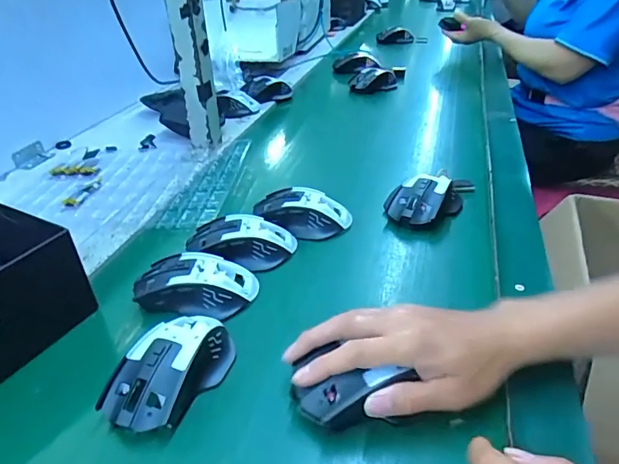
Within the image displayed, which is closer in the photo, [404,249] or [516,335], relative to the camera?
[516,335]

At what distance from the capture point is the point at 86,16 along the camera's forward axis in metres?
0.79

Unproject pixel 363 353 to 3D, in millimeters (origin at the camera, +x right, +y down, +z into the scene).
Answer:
(37, 84, 317)

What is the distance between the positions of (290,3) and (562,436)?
42.73 inches

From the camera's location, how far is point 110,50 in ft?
2.79

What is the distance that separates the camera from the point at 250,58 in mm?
1174

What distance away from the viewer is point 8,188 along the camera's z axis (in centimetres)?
65.4

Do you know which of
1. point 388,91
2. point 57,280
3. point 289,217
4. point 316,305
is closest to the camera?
point 57,280

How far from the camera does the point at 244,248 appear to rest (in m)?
0.47

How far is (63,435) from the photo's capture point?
350 millimetres

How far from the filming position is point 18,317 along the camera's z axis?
369 mm

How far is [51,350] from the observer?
39.2cm

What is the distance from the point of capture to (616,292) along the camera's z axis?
0.34m

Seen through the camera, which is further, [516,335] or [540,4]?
[540,4]

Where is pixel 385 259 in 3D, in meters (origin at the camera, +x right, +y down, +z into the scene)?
(0.082, 0.029, 0.494)

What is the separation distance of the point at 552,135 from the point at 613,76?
6.78 inches

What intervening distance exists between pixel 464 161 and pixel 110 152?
55.4 centimetres

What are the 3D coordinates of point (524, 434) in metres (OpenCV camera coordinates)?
(0.158, 0.149, 0.338)

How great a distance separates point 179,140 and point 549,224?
2.165 feet

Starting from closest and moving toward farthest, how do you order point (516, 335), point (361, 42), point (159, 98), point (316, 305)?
point (516, 335)
point (316, 305)
point (159, 98)
point (361, 42)

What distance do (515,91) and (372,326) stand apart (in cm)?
116.4

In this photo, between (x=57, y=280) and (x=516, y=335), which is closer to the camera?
(x=516, y=335)

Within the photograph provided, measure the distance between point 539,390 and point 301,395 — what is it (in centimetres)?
17.9
